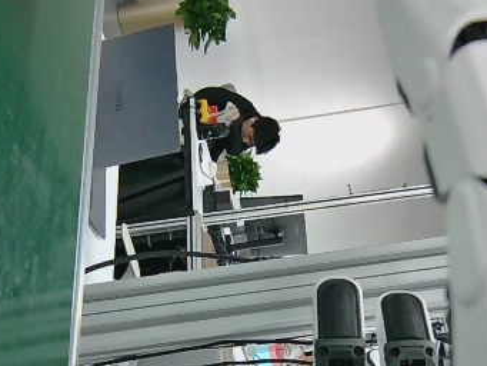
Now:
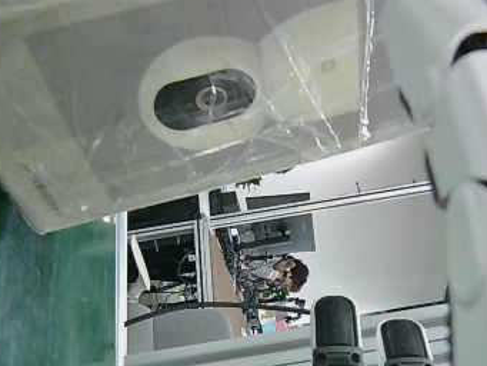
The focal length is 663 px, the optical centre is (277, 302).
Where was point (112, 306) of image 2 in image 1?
[74, 206]
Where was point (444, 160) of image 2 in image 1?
on the gripper
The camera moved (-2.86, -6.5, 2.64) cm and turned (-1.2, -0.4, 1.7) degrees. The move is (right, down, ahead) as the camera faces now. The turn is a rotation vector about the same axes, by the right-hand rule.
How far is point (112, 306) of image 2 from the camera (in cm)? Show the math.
In image 1: (74, 206)
Lens distortion: small
Without the rotation = (74, 206) rotated by (1.2, 0.4, -1.7) degrees = (75, 198)
Shift in y = 198 - 306 = -108 px
Pixels from centre = 198 - 302 = -104 px
Depth = (focal length * move down - pixels from centre * move ahead) / shift = (663 * (-6.5) - (-104) * 2.64) / (-108) = (-4309.5 - (-274.56)) / (-108) = -4034.94 / (-108) = 37.4 cm
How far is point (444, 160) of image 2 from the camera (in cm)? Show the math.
In image 1: it moves with the camera, so can't triangulate
Estimated depth ~ 10.1 cm
